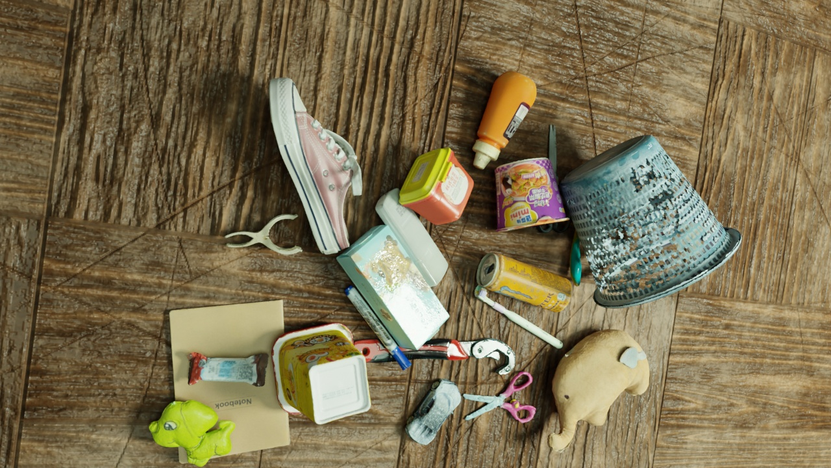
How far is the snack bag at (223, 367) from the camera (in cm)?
78.7
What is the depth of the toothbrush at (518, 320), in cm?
95.6
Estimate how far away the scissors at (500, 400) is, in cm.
95.7
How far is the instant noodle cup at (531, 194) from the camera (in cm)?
89.9
